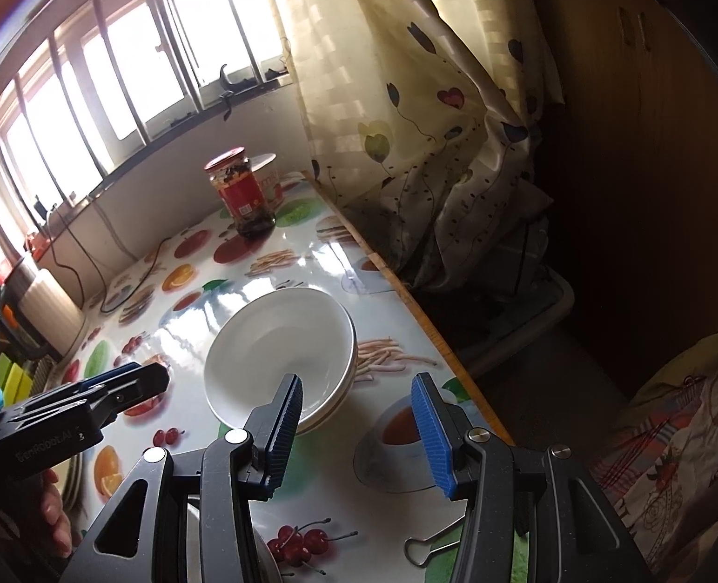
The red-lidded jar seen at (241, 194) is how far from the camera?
0.369 meters.
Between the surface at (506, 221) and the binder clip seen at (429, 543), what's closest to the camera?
The closer one is the binder clip seen at (429, 543).
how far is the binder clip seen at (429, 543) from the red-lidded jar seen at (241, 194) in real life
It comes to 0.437 meters.
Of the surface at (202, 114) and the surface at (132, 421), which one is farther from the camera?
It's the surface at (202, 114).
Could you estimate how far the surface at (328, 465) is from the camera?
I'd say 0.170 meters.
